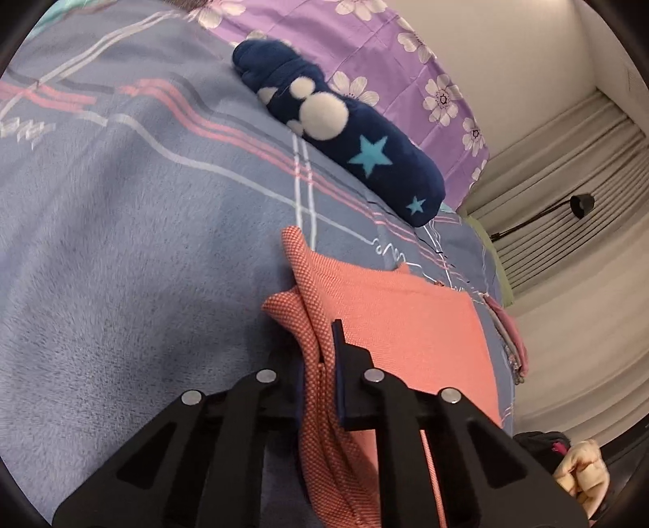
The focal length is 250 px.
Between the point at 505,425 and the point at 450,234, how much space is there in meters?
0.636

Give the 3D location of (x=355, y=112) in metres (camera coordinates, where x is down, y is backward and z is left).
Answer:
(-0.189, -0.270, -0.043)

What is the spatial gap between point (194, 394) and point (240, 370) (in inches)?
1.22

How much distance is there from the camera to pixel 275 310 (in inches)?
4.37

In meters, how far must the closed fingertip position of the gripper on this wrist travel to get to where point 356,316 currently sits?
0.032

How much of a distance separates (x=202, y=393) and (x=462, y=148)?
1371 mm

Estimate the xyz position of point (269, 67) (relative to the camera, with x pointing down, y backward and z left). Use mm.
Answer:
(-244, -236, 65)

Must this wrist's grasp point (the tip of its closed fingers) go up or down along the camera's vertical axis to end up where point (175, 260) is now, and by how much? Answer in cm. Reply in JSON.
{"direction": "up", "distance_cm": 3.6}

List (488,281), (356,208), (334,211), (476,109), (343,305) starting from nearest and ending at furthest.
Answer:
(343,305)
(334,211)
(356,208)
(488,281)
(476,109)

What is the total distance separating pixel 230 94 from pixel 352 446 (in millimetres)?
296

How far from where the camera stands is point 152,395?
0.066 meters

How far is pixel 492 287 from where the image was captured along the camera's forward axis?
87.6 cm

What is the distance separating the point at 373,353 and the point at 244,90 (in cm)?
30.2

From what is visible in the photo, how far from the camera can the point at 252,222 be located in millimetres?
142

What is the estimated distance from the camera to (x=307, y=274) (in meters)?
0.122

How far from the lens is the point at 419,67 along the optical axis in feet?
2.325

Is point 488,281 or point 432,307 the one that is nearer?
point 432,307

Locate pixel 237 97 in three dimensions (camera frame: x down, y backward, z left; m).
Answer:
(-0.176, -0.211, 0.089)

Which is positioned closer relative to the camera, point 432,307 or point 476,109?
point 432,307

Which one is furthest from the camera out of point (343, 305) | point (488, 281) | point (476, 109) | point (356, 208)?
point (476, 109)

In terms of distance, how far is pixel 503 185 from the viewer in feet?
4.153

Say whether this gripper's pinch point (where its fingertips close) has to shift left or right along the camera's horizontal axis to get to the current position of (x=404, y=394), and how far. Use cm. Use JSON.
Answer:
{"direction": "right", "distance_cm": 2.6}

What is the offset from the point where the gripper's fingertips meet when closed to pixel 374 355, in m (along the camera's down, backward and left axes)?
(0.023, -0.018, -0.034)

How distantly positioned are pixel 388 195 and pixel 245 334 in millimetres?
274

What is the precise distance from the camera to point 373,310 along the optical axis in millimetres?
170

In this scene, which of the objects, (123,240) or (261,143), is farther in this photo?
(261,143)

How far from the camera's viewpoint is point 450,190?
1148mm
